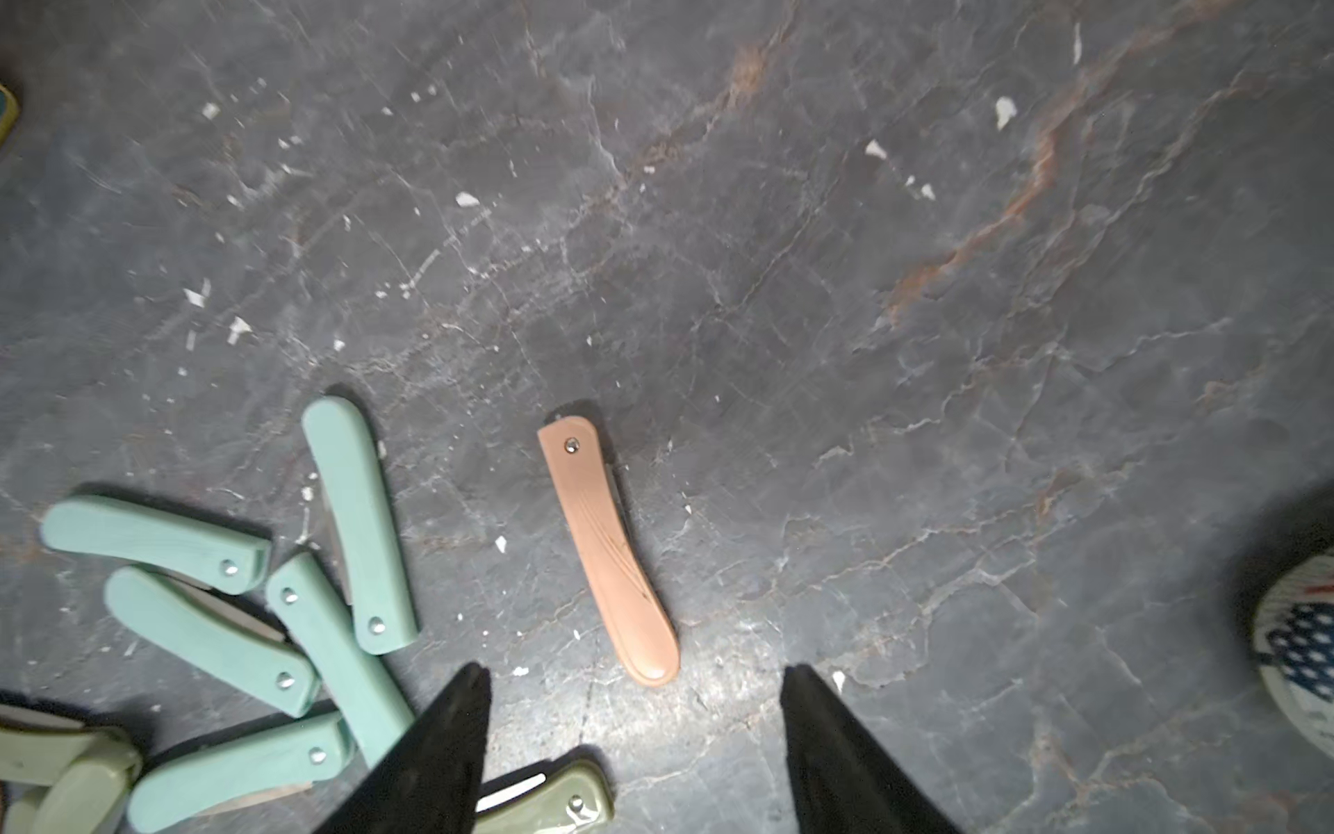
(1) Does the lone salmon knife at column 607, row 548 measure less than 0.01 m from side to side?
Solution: No.
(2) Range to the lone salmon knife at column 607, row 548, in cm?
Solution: Around 17.4 cm.
